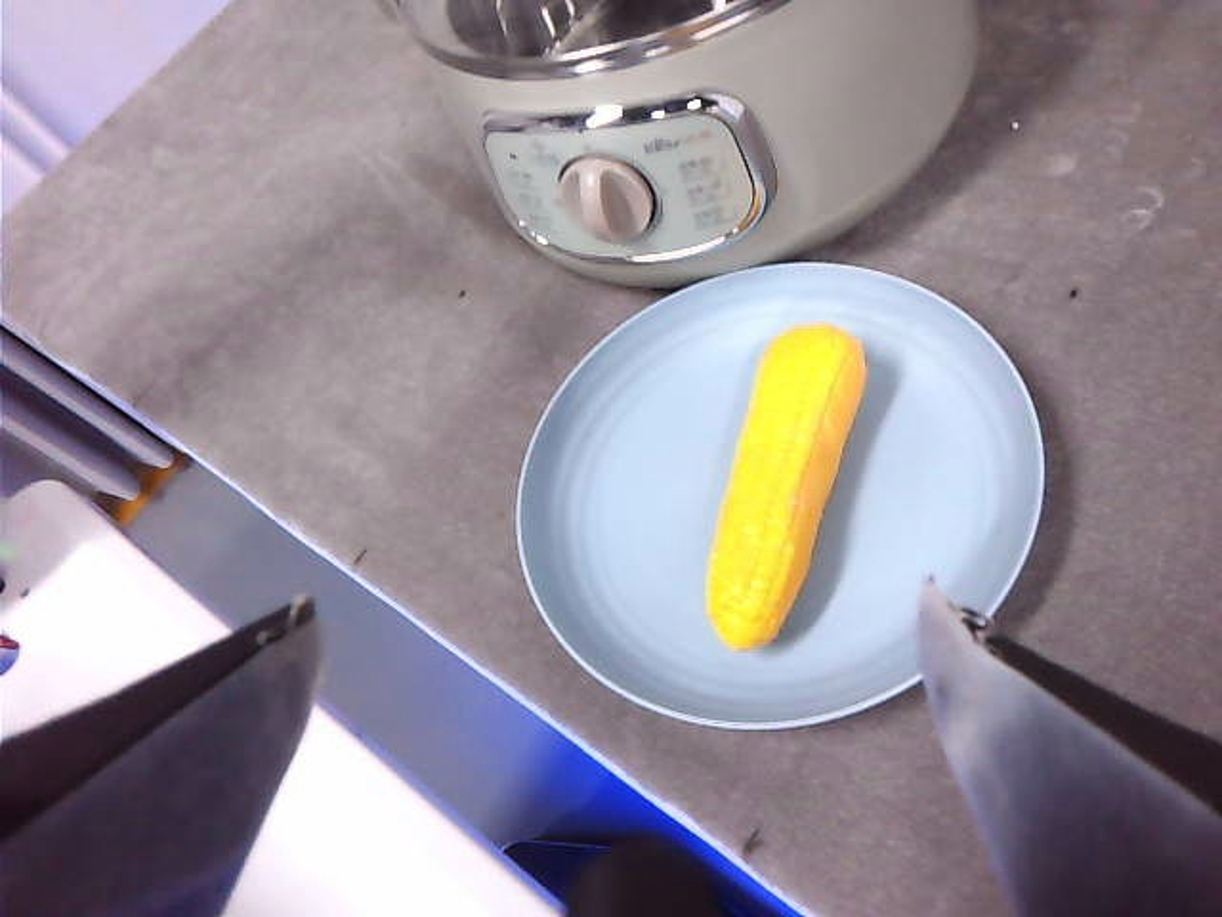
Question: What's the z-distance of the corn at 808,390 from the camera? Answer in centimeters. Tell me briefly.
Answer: Maybe 32.3 centimeters.

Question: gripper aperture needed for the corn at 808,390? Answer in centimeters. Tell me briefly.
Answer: Approximately 3.7 centimeters.

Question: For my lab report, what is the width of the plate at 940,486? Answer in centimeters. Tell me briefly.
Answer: 20.0 centimeters, roughly.

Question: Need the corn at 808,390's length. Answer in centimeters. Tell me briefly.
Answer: I'd put the corn at 808,390 at 13.1 centimeters.

